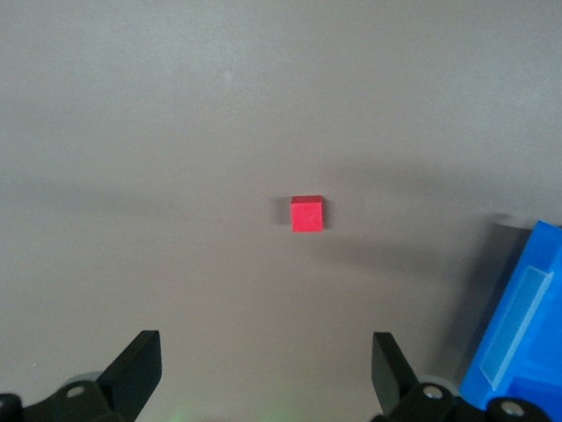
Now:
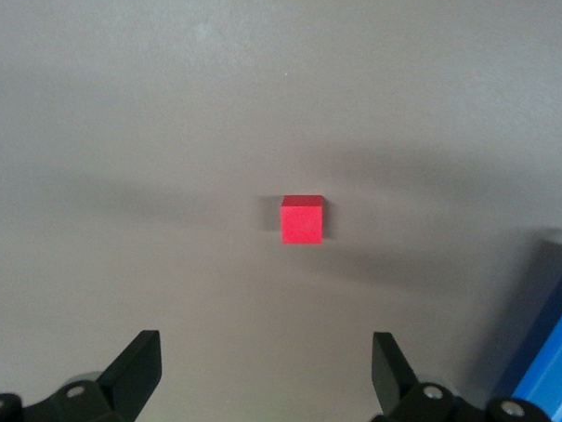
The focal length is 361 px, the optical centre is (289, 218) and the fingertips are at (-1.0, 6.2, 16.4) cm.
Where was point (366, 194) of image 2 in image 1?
[356, 193]
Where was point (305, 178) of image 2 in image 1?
[308, 182]
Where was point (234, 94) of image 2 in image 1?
[252, 121]
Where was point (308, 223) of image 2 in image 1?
[312, 217]
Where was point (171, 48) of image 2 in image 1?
[204, 89]
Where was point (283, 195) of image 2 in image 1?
[291, 196]
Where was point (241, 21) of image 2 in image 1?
[257, 69]
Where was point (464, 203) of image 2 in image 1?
[433, 197]
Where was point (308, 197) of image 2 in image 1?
[311, 197]
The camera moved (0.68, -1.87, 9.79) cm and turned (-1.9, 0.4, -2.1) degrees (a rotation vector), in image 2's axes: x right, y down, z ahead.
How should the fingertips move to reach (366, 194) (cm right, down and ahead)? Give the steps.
Match in image 1: (356, 193)
Lens distortion: small, but the shift is too small to rely on once the turn is undone
Depth: about 32.9 cm
Right of the camera = (x - centre x) * depth / focal length = (366 - 289) * 32.9 / 361 = 7.0 cm
Down from the camera = (y - centre y) * depth / focal length = (194 - 218) * 32.9 / 361 = -2.2 cm
From the fingertips = (right, down, depth) - fingertips = (7.0, -2.2, 32.9) - (-1.0, 6.2, 16.4) = (8.0, -8.4, 16.5) cm
Between the fingers? no
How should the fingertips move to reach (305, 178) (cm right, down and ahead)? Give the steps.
Match in image 1: (308, 182)
Lens distortion: small
Corrected for the turn = (308, 182) rotated by (1.9, -0.4, 2.1) degrees = (307, 171)
Disparity in y = 171 - 178 = -7 px, too small to triangulate
Depth: about 32.9 cm
Right of the camera = (x - centre x) * depth / focal length = (305 - 289) * 32.9 / 361 = 1.5 cm
Down from the camera = (y - centre y) * depth / focal length = (178 - 218) * 32.9 / 361 = -3.6 cm
From the fingertips = (right, down, depth) - fingertips = (1.5, -3.6, 32.9) - (-1.0, 6.2, 16.4) = (2.5, -9.8, 16.5) cm
Between the fingers? no
